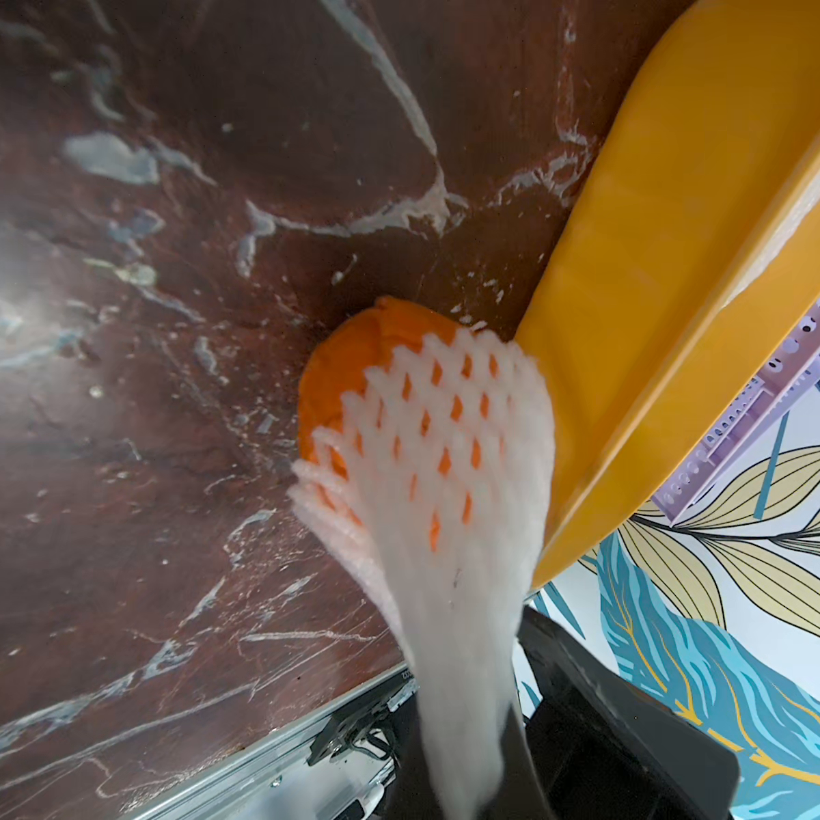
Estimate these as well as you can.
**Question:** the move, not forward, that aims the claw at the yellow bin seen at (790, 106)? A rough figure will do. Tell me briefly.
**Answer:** Approximately 0.08 m right and 0.10 m up.

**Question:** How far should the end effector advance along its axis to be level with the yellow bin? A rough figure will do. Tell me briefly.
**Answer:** Approx. 0.07 m.

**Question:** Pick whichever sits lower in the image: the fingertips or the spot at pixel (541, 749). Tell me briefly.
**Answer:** In the image, the spot at pixel (541, 749) appears lower than the fingertips.

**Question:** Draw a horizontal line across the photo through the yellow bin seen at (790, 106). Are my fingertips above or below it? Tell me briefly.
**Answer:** The fingertips appear below the yellow bin seen at (790, 106) in the photo.

